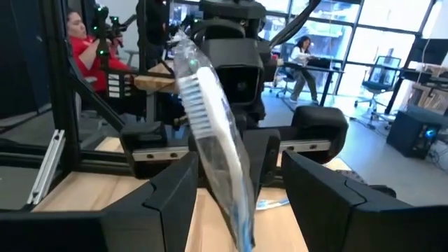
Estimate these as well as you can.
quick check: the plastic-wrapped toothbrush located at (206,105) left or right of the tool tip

left

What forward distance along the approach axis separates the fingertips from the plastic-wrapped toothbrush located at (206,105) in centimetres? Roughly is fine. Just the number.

1

